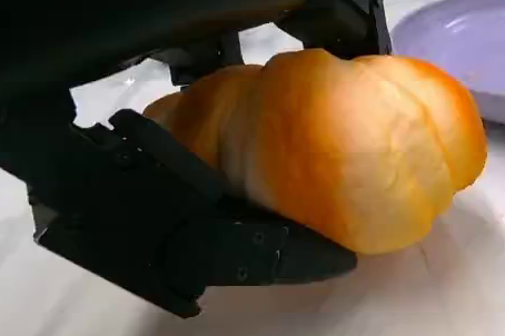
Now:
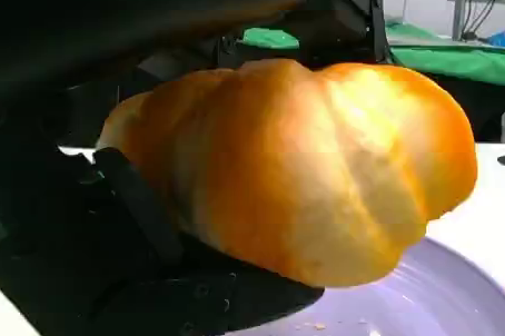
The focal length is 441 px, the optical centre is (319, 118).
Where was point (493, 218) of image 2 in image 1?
out of view
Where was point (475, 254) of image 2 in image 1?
out of view
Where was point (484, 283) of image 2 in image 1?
out of view
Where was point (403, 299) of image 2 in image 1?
out of view
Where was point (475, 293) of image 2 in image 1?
out of view
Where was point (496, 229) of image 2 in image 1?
out of view
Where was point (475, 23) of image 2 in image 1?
out of view
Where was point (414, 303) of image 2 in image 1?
out of view
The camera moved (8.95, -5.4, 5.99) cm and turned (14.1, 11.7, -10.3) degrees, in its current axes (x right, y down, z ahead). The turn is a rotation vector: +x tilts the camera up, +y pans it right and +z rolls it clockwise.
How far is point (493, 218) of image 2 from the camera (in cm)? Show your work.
Match in image 1: out of view, so can't triangulate
Depth ≈ 35.9 cm
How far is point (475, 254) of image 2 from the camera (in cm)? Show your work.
Match in image 1: out of view, so can't triangulate
Depth ≈ 30.3 cm
